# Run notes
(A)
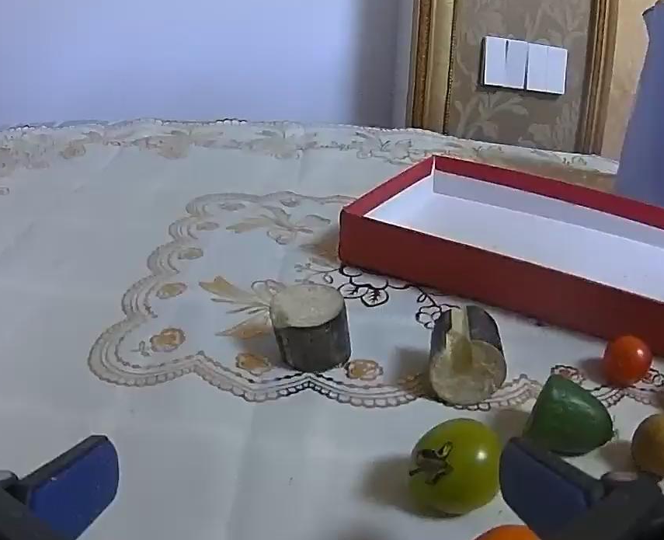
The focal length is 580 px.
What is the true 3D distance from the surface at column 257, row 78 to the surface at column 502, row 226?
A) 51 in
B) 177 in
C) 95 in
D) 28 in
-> D
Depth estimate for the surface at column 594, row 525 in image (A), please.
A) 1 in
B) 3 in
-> B
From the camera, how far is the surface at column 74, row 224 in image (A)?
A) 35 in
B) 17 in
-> B
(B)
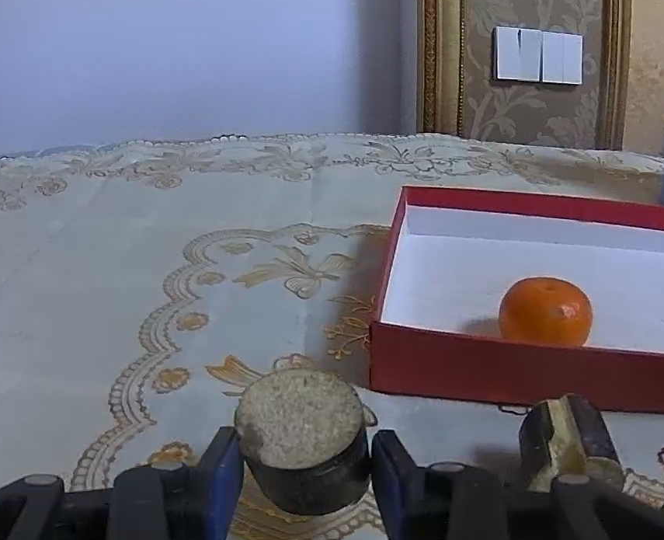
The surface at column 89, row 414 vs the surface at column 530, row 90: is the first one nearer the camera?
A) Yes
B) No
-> A
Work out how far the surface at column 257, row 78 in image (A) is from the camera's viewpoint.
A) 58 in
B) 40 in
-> B
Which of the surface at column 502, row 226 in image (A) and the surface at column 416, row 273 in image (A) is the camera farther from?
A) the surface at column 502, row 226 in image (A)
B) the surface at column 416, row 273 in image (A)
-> A
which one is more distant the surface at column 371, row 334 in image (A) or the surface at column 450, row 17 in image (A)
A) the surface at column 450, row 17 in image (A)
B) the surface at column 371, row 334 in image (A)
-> A
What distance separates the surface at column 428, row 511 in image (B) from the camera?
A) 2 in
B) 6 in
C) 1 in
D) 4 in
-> D
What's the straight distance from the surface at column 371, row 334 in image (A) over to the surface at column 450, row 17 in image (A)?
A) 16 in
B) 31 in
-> B
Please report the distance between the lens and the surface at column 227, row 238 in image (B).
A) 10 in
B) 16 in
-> B
